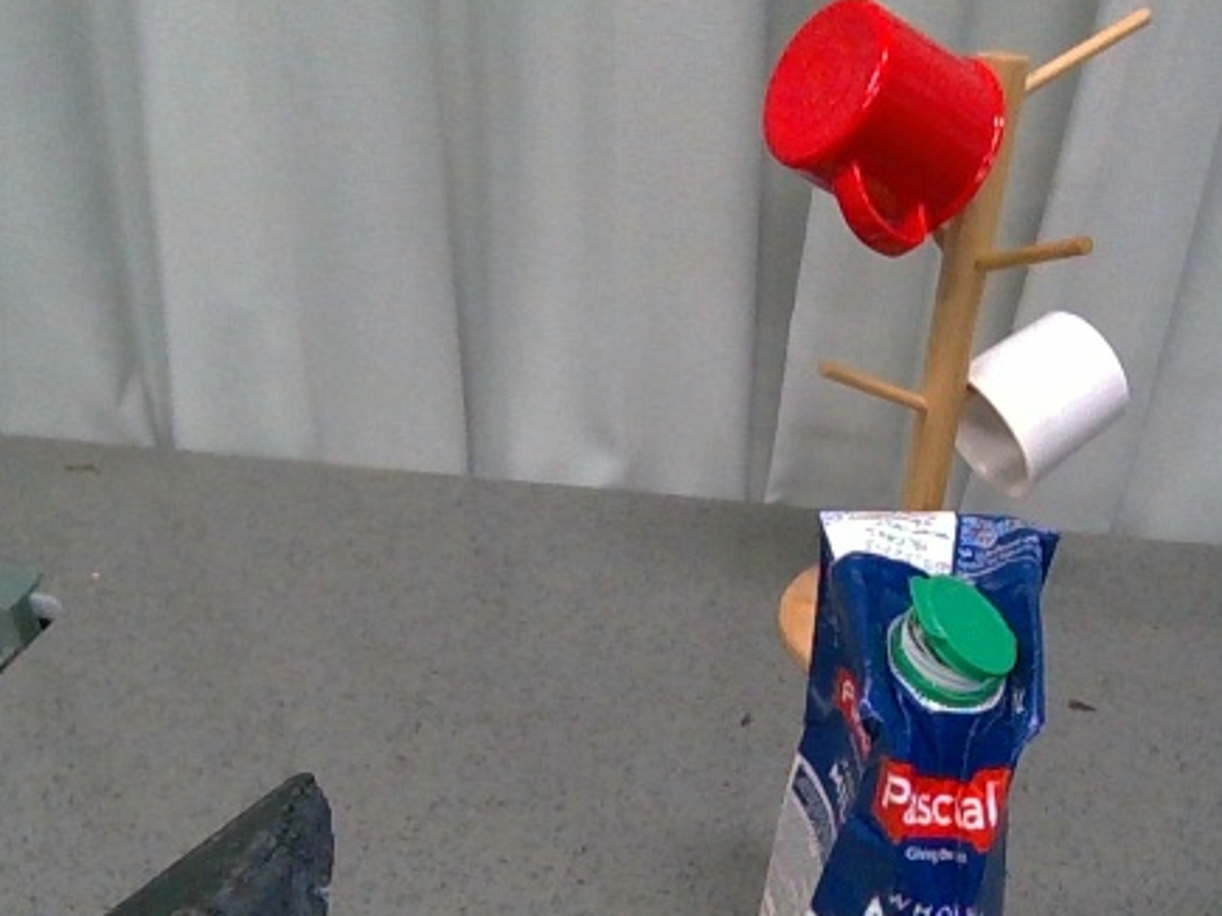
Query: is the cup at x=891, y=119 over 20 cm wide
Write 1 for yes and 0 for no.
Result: 0
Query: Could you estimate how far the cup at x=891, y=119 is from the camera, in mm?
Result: Roughly 410 mm from the viewpoint.
